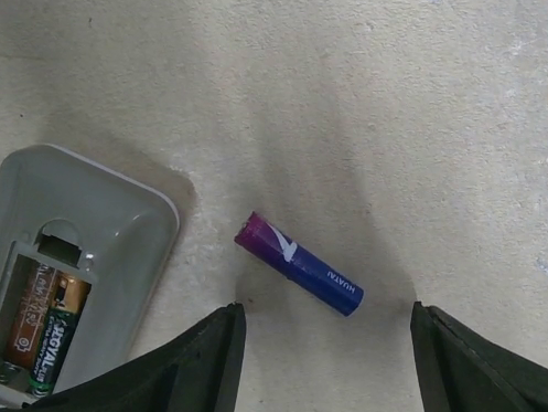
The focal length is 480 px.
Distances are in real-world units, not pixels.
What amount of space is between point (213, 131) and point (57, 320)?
7.1cm

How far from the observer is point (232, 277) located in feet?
0.52

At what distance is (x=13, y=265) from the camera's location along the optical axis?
0.461 ft

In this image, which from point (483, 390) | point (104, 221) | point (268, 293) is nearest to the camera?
point (483, 390)

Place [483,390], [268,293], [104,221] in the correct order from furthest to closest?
[268,293] > [104,221] > [483,390]

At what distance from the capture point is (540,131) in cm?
13.3

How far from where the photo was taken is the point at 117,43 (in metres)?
0.14

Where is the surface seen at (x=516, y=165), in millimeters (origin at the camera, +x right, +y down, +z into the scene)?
(73, -12, 136)

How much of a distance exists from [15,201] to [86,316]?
3.7cm

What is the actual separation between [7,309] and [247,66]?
9.9cm

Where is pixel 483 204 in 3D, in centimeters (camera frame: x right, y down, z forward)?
(6.5, 0.0, 14.1)

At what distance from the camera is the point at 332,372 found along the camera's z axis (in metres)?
0.16

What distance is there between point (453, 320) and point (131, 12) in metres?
0.12

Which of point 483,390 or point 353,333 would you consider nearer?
point 483,390

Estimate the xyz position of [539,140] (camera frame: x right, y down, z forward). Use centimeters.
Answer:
(7.9, -1.9, 13.4)

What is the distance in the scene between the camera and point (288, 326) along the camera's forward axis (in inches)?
6.33

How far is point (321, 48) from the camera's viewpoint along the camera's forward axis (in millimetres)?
134

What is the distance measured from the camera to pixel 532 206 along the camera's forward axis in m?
0.14

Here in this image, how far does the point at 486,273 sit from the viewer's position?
0.483 ft

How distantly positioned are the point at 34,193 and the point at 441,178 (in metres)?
0.11

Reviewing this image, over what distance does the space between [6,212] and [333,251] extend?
0.09 metres

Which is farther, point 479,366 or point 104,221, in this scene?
point 104,221
